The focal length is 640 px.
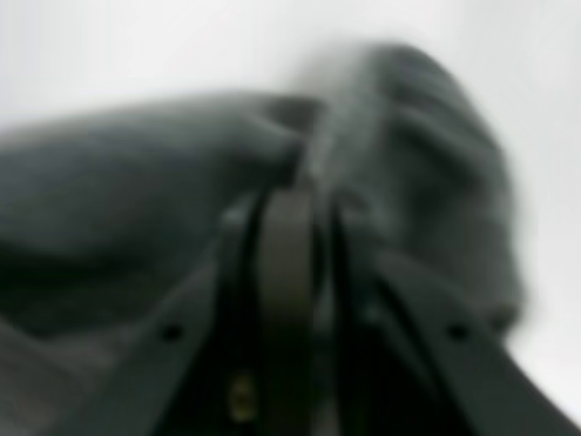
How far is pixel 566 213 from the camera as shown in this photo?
143 mm

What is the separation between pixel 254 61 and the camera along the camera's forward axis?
0.142 m

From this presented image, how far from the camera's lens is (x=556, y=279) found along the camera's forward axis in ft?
0.466

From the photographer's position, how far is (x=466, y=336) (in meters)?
0.080

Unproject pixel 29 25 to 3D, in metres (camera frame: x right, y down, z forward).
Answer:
(-0.054, -0.040, 0.141)

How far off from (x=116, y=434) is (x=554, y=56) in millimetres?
125

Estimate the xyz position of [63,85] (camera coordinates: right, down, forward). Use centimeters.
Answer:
(-4.7, -2.7, 14.0)

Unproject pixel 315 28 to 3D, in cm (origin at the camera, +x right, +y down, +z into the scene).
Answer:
(0.6, -4.0, 14.3)

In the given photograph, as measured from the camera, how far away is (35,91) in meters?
0.140

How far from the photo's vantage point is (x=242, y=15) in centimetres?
14.3

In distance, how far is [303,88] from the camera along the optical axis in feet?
0.467

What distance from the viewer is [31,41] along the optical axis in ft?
0.461

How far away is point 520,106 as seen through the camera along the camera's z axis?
144 mm

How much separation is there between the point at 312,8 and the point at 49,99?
5.9 centimetres
